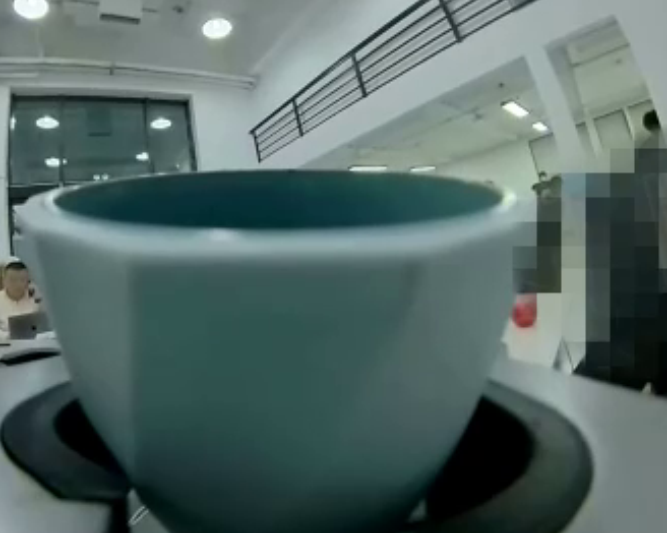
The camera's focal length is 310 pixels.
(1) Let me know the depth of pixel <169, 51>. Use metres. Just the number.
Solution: 4.52
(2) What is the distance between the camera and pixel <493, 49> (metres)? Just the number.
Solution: 2.58
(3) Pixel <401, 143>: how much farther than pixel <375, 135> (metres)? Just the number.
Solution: 0.93
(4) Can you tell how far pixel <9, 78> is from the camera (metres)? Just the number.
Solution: 2.79
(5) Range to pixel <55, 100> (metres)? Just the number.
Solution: 3.75
